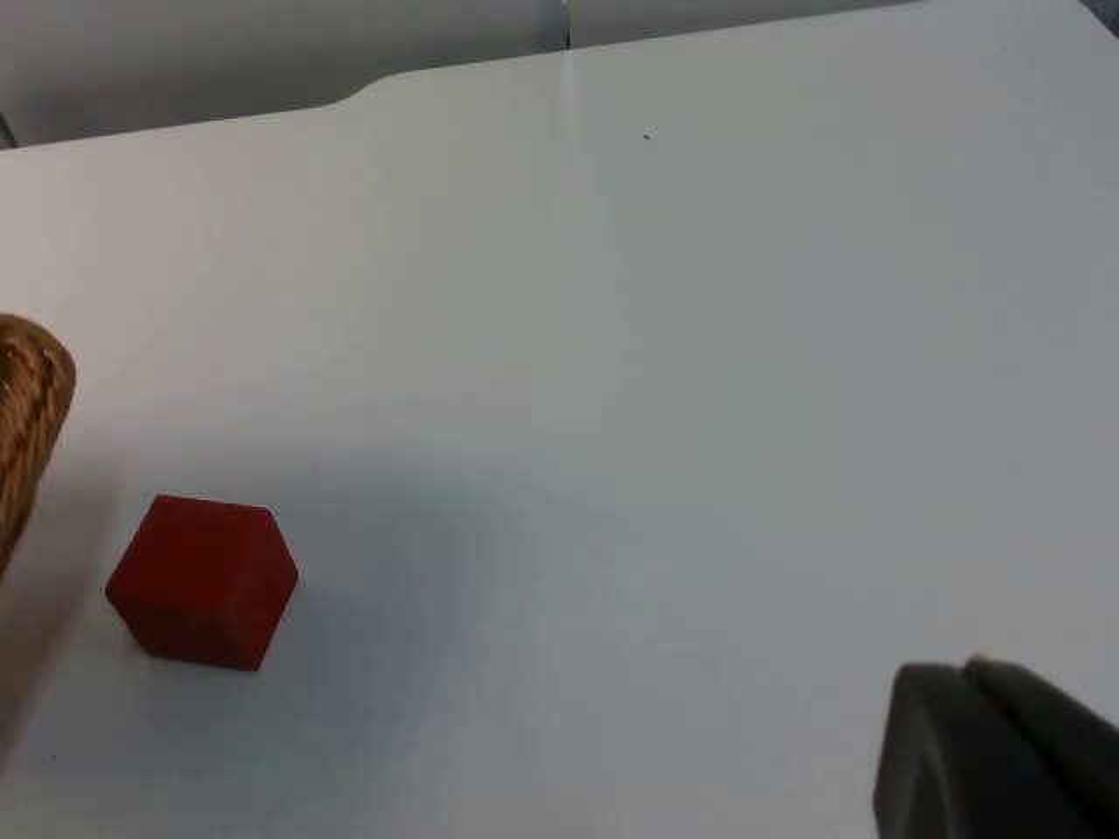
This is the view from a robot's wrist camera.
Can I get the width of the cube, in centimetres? 6.9 cm.
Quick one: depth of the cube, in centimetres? 40.4 cm.
